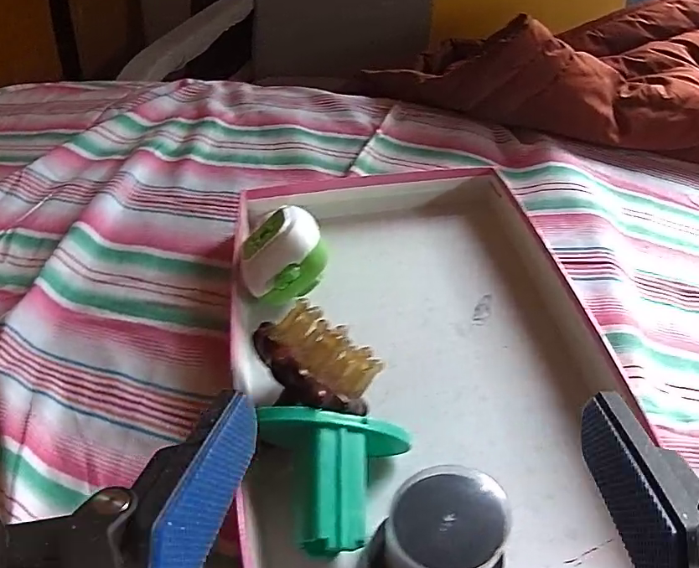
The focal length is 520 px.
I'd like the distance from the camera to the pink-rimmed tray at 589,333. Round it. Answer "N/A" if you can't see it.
Somewhere near 26cm.
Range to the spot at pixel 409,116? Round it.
Depth: 48cm.
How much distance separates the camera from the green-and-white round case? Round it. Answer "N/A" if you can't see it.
Around 28cm.
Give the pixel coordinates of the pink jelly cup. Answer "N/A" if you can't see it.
N/A
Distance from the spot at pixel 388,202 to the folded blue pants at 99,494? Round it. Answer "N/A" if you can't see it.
N/A
